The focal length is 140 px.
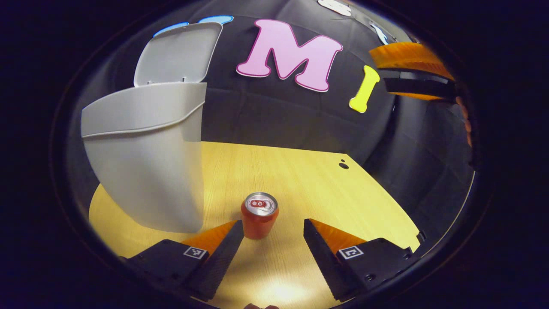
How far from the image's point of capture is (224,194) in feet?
1.14

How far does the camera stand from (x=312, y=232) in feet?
0.36

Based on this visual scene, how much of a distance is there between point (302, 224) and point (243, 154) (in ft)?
1.19

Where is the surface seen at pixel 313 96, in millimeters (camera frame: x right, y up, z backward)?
(155, 282, -476)

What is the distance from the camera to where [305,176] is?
0.49m

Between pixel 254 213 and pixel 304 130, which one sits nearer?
pixel 254 213

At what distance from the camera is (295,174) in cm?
49.0

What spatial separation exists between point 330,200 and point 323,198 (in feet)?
0.09

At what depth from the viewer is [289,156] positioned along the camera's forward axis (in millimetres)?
594

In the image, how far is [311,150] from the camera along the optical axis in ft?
2.26

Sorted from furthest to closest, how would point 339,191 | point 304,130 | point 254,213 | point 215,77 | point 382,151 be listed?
point 382,151 → point 304,130 → point 339,191 → point 215,77 → point 254,213

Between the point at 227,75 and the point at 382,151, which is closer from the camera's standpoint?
the point at 227,75

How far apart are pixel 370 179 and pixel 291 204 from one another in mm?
498

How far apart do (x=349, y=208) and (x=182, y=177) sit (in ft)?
1.53

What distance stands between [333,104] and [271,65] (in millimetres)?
318

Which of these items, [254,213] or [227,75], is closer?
[254,213]

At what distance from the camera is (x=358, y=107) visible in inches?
21.05

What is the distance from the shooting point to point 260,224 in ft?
0.62

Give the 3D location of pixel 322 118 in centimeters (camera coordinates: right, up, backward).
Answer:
(21.1, 20.5, -55.7)

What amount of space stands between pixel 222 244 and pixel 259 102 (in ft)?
1.61

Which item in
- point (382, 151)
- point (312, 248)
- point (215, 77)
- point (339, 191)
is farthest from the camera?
point (382, 151)

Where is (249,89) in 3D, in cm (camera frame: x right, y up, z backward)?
(-8.7, 27.6, -42.1)

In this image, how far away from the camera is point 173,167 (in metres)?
0.14
